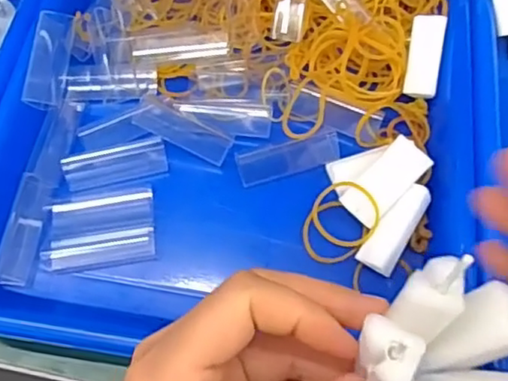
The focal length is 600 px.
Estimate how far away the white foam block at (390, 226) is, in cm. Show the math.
Edges: (421, 184), (371, 269)
Real span ≈ 4.8 cm
Apparent span = sqrt((421 - 371)^2 + (269 - 184)^2) = 99 px
Depth = focal length * real span / apparent span = 600 * 4.8 / 99 = 29.1 cm
